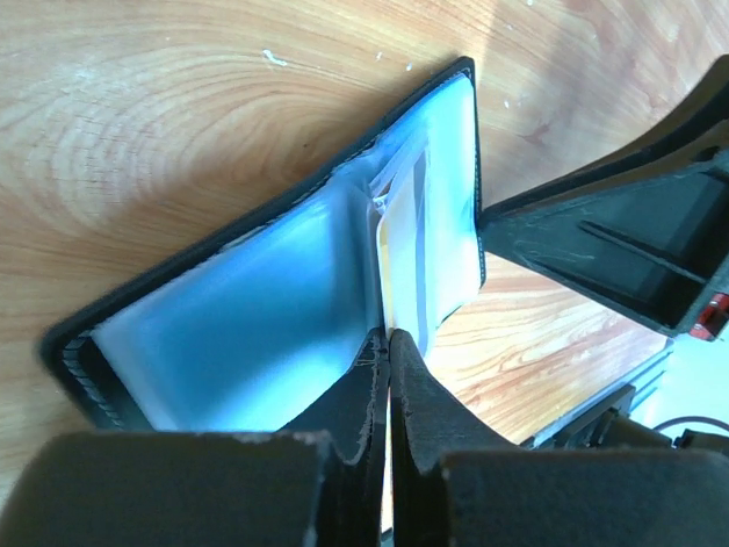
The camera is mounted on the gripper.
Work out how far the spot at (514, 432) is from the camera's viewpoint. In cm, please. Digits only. 33.7
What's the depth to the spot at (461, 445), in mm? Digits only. 72
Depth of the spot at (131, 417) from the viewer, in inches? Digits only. 4.9
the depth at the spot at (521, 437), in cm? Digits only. 35.2
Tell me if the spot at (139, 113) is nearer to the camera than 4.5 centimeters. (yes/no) no
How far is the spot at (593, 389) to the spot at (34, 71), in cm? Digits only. 47.5
